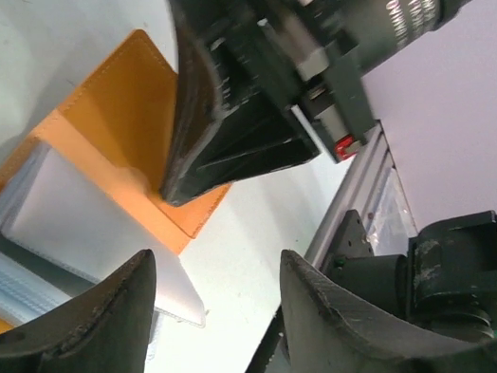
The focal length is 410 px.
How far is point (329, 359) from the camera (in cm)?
7.9
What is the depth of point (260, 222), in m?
0.319
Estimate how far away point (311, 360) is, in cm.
9.4
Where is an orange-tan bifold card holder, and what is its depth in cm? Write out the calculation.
Location: (69, 209)
Edge pixels: (9, 156), (204, 317)
Size in pixels = √((204 - 9)² + (317 - 156)²) = 253 px
Physical size ≈ 11.3 cm
Distance from the camera = focal length × physical size / size in pixels = 410 × 11.3 / 253 = 18.3 cm
